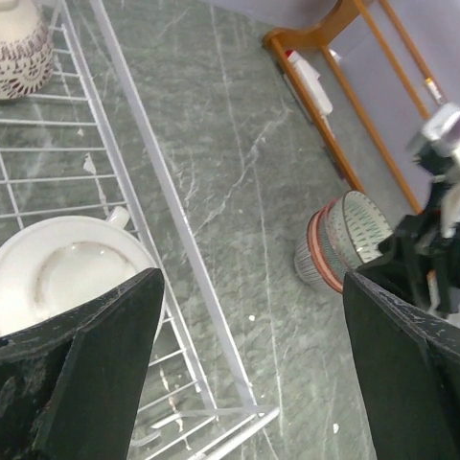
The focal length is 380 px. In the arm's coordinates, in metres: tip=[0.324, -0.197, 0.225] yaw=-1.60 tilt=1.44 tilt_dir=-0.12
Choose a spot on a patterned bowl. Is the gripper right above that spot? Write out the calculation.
Patterned bowl: at (2, 47)
Spot straight below the gripper: (99, 366)
Gap right in the picture ≈ -0.136 m
Gap up in the picture ≈ 0.185 m
Picture right, in the arm's axes = (cos(yaw), sin(yaw)) = (cos(-1.60), sin(-1.60)) = (-0.029, -1.000)
Picture up, in the arm's axes = (-sin(yaw), cos(yaw)) = (1.000, -0.029)
Move = gap right * picture right + gap up * picture up = -0.136 * (-0.029, -1.000) + 0.185 * (1.000, -0.029) = (0.189, 0.131) m
New position = tip + move = (0.324, -0.197) + (0.189, 0.131) = (0.513, -0.066) m
Distance to move = sqrt(0.189^2 + 0.131^2) = 0.230 m
Lined up (within 0.02 m)? 0.230 >= 0.02, so no
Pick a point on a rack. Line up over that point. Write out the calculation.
Rack: at (42, 157)
Spot straight below the gripper: (99, 366)
Gap right in the picture ≈ -0.090 m
Gap up in the picture ≈ 0.167 m
Picture right, in the arm's axes = (cos(yaw), sin(yaw)) = (cos(-1.60), sin(-1.60)) = (-0.029, -1.000)
Picture up, in the arm's axes = (-sin(yaw), cos(yaw)) = (1.000, -0.029)
Move = gap right * picture right + gap up * picture up = -0.090 * (-0.029, -1.000) + 0.167 * (1.000, -0.029) = (0.170, 0.085) m
New position = tip + move = (0.324, -0.197) + (0.170, 0.085) = (0.494, -0.112) m
Distance to move = sqrt(0.170^2 + 0.085^2) = 0.190 m
Lined up before the move (within 0.02 m)? 0.190 >= 0.02, so no
